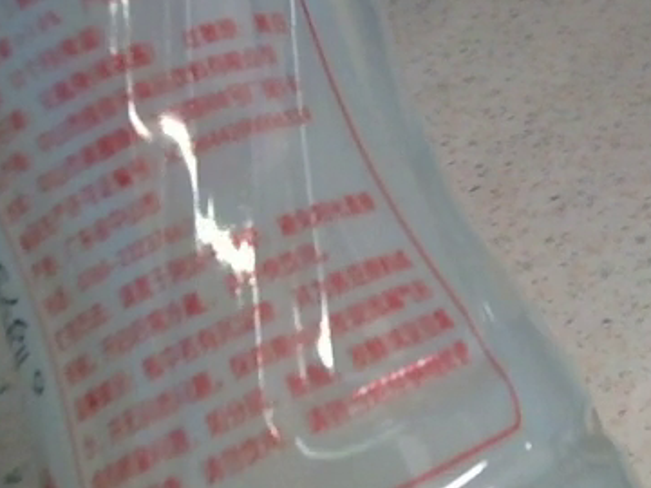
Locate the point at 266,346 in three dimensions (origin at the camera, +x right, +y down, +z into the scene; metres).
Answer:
(-0.005, 0.009, 0.060)

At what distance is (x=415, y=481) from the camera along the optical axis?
2.20 inches

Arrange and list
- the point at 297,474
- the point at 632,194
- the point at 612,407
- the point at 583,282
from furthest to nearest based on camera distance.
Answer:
the point at 632,194 → the point at 583,282 → the point at 612,407 → the point at 297,474

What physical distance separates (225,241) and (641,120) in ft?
1.03

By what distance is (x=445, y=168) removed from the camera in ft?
0.94

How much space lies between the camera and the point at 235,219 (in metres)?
0.06

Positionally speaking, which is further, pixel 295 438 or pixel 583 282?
pixel 583 282

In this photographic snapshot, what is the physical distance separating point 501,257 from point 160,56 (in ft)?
0.74

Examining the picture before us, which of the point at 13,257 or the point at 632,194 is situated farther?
the point at 632,194

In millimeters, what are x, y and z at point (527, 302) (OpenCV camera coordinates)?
(74, 22, 254)

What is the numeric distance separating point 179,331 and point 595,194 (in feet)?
0.91

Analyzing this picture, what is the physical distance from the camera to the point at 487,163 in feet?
0.96

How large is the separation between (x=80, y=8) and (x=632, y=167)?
0.968 ft

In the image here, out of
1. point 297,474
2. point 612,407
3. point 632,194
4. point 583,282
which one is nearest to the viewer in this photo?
point 297,474

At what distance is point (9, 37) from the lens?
71 mm

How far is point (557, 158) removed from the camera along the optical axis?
0.999ft

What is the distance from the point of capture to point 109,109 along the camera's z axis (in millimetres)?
67

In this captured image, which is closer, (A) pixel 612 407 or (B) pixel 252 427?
(B) pixel 252 427

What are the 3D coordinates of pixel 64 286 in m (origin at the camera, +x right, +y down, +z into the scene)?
(-0.023, 0.004, 0.065)

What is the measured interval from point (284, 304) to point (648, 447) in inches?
9.65

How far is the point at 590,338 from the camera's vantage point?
271 millimetres

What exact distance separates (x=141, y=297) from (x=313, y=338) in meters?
0.01

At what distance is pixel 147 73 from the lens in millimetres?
68
